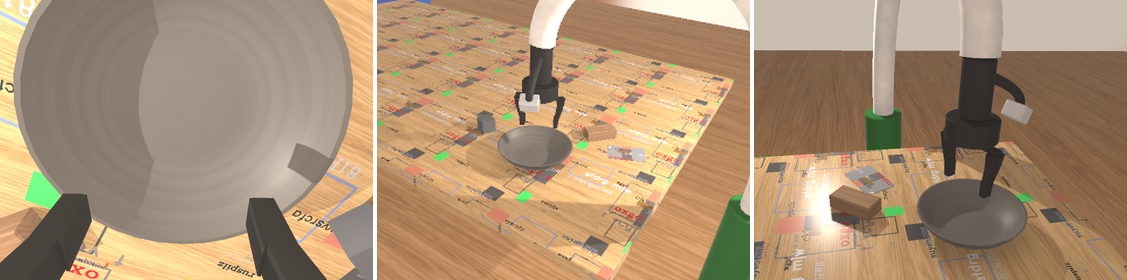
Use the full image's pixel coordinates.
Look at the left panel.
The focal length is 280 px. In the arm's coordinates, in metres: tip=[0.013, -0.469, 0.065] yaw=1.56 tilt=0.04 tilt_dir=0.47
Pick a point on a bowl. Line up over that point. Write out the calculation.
Bowl: pixel (182, 108)
Where the gripper would land: (175, 124)
Error right in the image ≈ 0.005 m
Error up in the image ≈ 0.011 m
Image right, in the arm's axes = (cos(yaw), sin(yaw)) = (cos(1.56), sin(1.56)) = (0.011, 1.000)
Image up, in the arm's axes = (-sin(yaw), cos(yaw)) = (-1.000, 0.011)
Move = error right × image right + error up × image up = 0.005 × (0.011, 1.000) + 0.011 × (-1.000, 0.011) = (-0.011, 0.005) m
Goal = tip + move = (0.013, -0.469) + (-0.011, 0.005) = (0.002, -0.464) m
Distance to move = √((-0.011)² + 0.005²) = 0.012 m
Lined up already (within 0.02 m)? 0.012 < 0.02, so yes
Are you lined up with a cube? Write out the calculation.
Cube: pixel (356, 236)
Where the gripper would land: (175, 124)
Error right in the image ≈ 0.125 m
Error up in the image ≈ -0.076 m
Image right, in the arm's axes = (cos(yaw), sin(yaw)) = (cos(1.56), sin(1.56)) = (0.011, 1.000)
Image up, in the arm's axes = (-sin(yaw), cos(yaw)) = (-1.000, 0.011)
Move = error right × image right + error up × image up = 0.125 × (0.011, 1.000) + (-0.076) × (-1.000, 0.011) = (0.077, 0.124) m
Goal = tip + move = (0.013, -0.469) + (0.077, 0.124) = (0.090, -0.345) m
Distance to move = √(0.077² + 0.124²) = 0.146 m
Lined up (within 0.02 m)? 0.146 ≥ 0.02, so no
